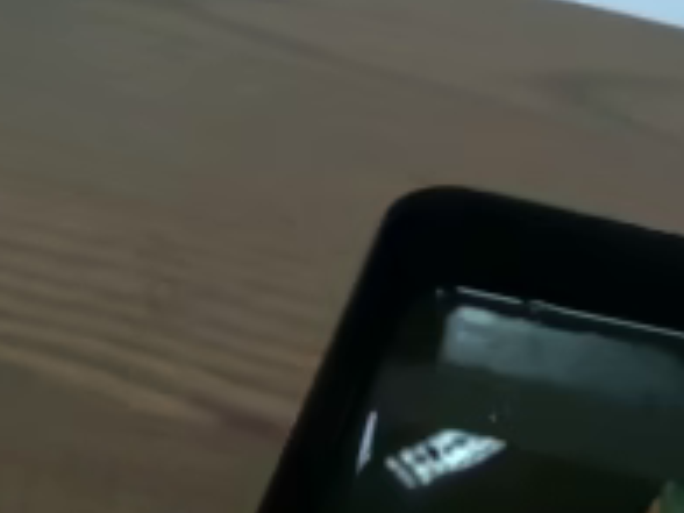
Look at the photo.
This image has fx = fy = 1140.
A string stretched from the surface at (273, 155) to the surface at (172, 148) would measure 3.6 centimeters.
The z-distance from the camera to the surface at (291, 218) is 41.4 centimeters.
Depth-wise, of the surface at (221, 472) and the surface at (577, 197), the nearer is the surface at (221, 472).
The surface at (64, 95) lies at roughly 46.5 centimeters from the camera.
